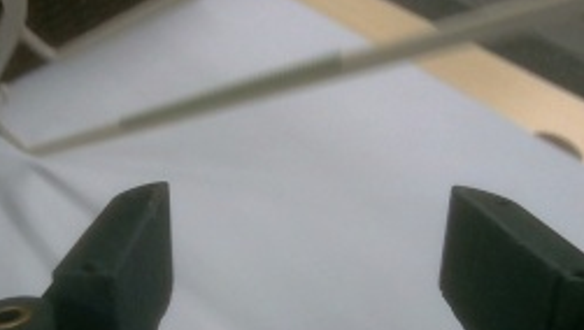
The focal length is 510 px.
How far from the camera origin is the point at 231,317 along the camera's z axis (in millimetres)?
307

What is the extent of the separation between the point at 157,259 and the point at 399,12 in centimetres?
53.3

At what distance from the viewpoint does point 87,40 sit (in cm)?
47.3

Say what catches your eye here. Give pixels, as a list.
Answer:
- hanger (329, 73)

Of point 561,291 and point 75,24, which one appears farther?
point 75,24

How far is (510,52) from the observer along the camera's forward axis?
1595mm

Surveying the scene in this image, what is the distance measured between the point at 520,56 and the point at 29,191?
60.64 inches

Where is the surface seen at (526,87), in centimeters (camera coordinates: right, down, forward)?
(22.0, -7.3, 49.1)

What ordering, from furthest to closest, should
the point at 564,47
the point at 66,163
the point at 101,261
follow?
1. the point at 564,47
2. the point at 66,163
3. the point at 101,261

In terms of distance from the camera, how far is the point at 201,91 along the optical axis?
0.440m

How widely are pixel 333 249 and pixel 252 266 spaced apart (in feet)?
0.184

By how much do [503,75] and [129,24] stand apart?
368 mm

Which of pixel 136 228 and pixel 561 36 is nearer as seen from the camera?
pixel 136 228

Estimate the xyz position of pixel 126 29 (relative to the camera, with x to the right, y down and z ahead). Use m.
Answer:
(-0.164, -0.135, 0.497)

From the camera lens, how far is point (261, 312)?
1.018 ft

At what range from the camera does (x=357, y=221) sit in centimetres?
35.8

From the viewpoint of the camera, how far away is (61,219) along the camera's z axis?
0.348m

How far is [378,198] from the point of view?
1.219ft
